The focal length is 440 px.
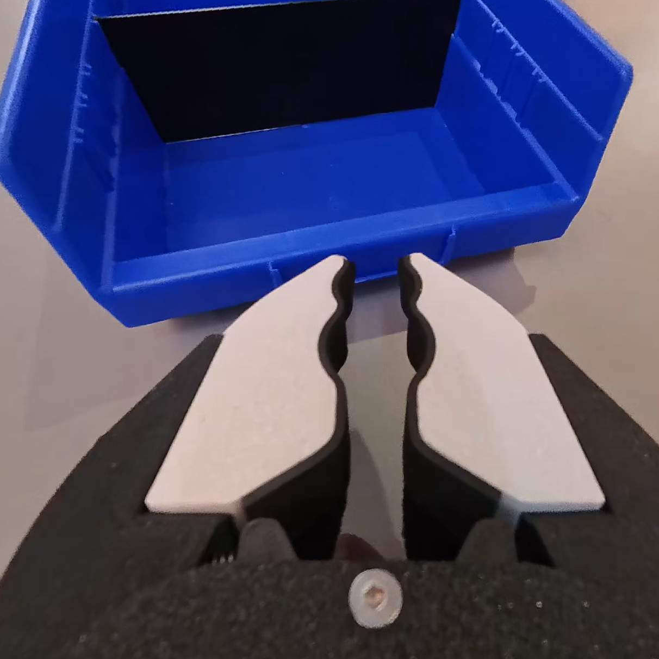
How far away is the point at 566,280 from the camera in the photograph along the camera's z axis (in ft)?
0.718

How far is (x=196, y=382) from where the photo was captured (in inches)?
3.43

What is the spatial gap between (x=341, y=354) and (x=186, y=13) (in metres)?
0.211

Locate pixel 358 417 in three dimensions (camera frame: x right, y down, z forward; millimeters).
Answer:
(14, 37, 193)

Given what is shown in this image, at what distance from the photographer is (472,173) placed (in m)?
0.258

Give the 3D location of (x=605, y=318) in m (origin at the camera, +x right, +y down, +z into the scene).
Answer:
(0.140, -0.005, 0.206)

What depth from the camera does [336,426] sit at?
75 mm

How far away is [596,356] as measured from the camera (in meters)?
0.197

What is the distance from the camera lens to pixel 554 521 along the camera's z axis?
0.059m

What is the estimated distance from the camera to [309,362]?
3.49 inches

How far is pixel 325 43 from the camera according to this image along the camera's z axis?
0.241 metres

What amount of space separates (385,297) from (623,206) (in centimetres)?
16.2

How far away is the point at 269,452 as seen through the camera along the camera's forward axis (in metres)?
0.073

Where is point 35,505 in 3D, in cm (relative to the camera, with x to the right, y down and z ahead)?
(-10.8, 6.6, 18.7)
